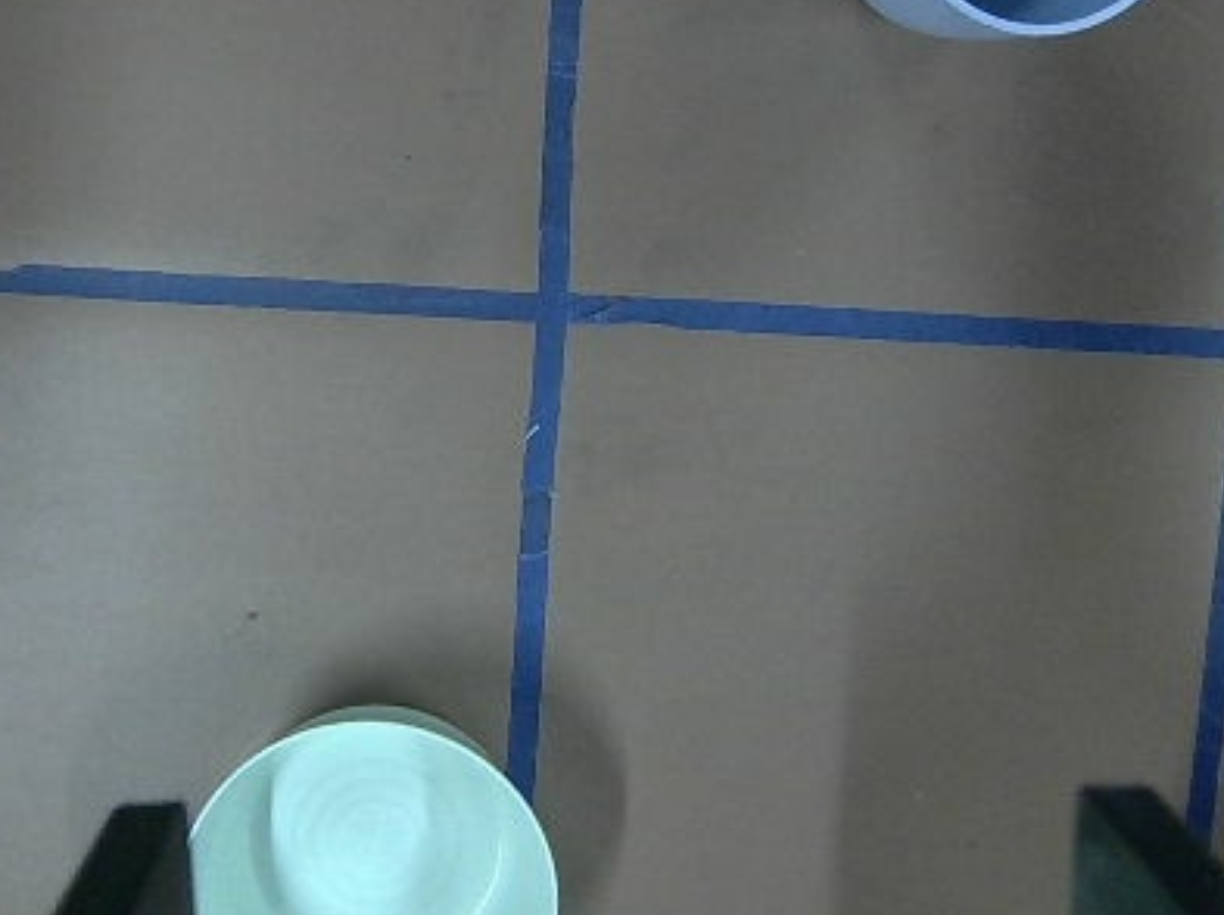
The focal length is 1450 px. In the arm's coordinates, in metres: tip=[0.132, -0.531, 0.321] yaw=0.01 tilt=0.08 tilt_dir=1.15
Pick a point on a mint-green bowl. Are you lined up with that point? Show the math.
Mint-green bowl: pixel (372, 882)
Spot straight below the gripper: (529, 456)
Error right in the image ~ -0.057 m
Error up in the image ~ -0.143 m
Image right, in the arm's axes = (cos(yaw), sin(yaw)) = (cos(0.01), sin(0.01)) = (1.000, 0.010)
Image up, in the arm's axes = (-sin(yaw), cos(yaw)) = (-0.010, 1.000)
Move = error right * image right + error up * image up = -0.057 * (1.000, 0.010) + (-0.143) * (-0.010, 1.000) = (-0.056, -0.144) m
Target = tip + move = (0.132, -0.531) + (-0.056, -0.144) = (0.076, -0.675) m
Length of the move = sqrt((-0.056)**2 + (-0.144)**2) = 0.155 m
Lined up (within 0.02 m)? 0.155 >= 0.02, so no
